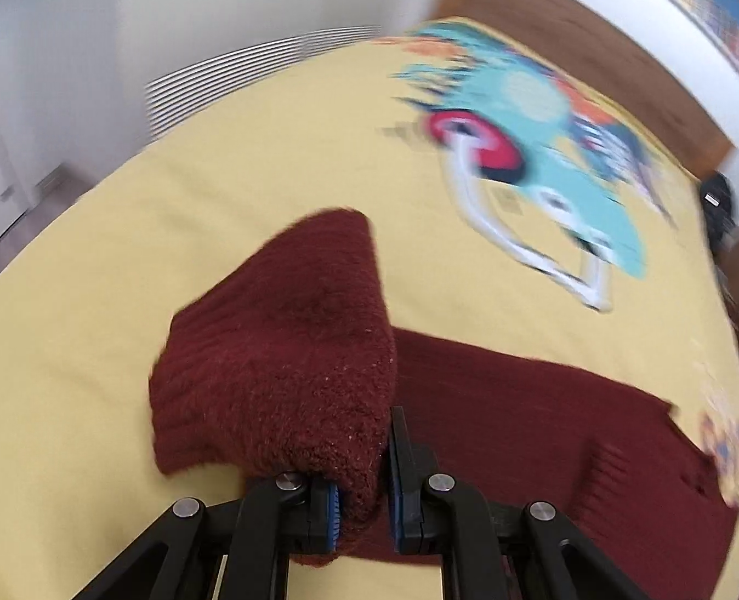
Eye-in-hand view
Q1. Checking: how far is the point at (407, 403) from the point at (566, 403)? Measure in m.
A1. Looks like 0.145m.

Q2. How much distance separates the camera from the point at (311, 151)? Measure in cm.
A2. Its depth is about 34.6cm.

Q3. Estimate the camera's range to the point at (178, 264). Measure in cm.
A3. Approximately 23.2cm.

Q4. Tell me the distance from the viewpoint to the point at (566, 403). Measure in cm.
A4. 24.2cm from the camera.

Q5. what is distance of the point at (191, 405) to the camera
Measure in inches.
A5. It's 4.5in away.

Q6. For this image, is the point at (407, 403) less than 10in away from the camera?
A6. Yes.

